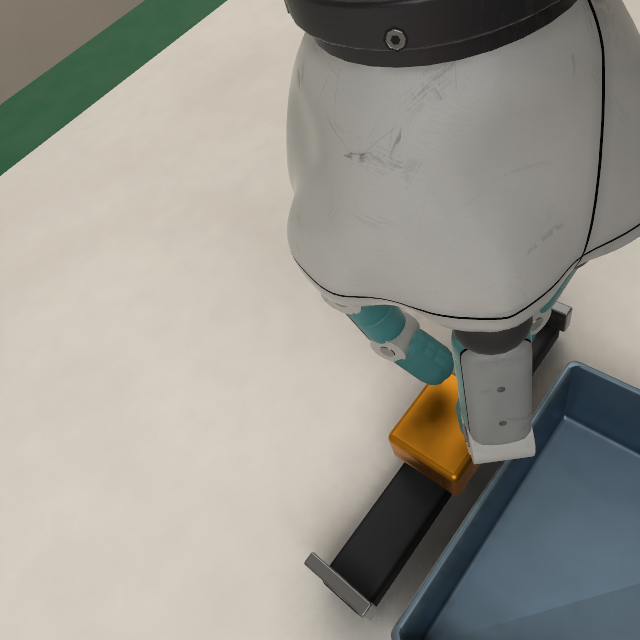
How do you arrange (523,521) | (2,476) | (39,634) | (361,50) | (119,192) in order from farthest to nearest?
(119,192)
(2,476)
(39,634)
(523,521)
(361,50)

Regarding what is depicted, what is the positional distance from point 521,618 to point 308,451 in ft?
0.397

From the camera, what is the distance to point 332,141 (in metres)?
0.107

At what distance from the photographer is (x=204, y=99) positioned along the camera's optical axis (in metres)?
0.525

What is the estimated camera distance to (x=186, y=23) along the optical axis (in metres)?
0.647

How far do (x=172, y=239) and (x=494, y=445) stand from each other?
1.055ft

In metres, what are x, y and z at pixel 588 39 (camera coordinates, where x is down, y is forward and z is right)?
(-0.048, 0.092, 0.046)

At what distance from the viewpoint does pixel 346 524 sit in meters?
0.257

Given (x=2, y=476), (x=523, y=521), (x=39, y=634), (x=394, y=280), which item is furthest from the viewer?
(x=2, y=476)

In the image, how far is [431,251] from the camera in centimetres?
10.6

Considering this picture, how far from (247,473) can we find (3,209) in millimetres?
384

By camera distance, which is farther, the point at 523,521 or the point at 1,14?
the point at 1,14

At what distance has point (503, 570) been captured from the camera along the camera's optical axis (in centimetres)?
22.7

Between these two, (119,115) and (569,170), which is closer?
(569,170)

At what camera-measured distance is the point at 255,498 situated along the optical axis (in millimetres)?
277

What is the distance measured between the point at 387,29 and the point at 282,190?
33.6 centimetres

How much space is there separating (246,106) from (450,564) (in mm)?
430

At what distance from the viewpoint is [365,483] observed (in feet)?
0.874

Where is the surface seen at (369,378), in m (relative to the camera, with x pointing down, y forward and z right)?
(0.032, 0.300, 0.027)

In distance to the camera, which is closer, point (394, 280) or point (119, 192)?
point (394, 280)

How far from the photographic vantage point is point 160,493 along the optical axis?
29.2cm

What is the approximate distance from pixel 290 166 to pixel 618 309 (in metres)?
0.223

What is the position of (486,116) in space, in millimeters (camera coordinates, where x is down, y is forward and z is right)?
(-35, 93, 29)
